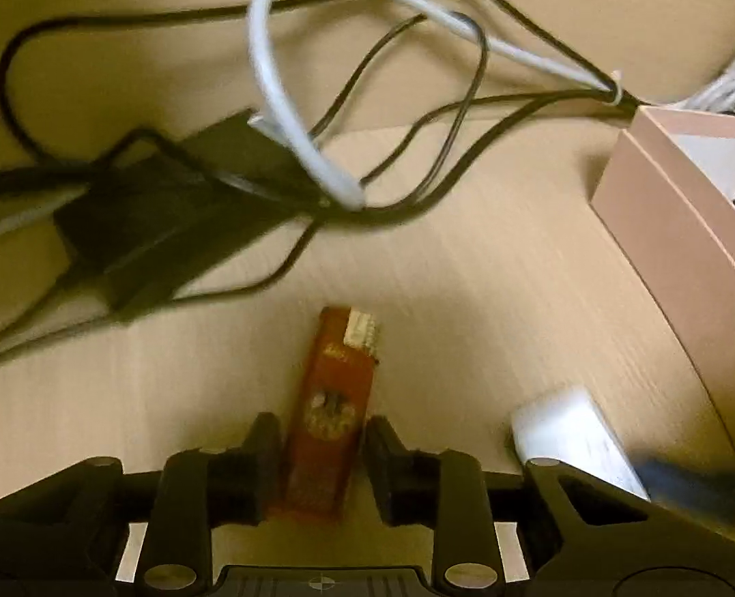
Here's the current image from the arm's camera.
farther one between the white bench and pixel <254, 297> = no white bench in this image
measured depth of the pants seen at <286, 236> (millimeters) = not in this picture
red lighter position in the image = <329, 408>
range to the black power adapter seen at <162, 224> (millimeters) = 180
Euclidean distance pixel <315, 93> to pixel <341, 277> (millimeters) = 103
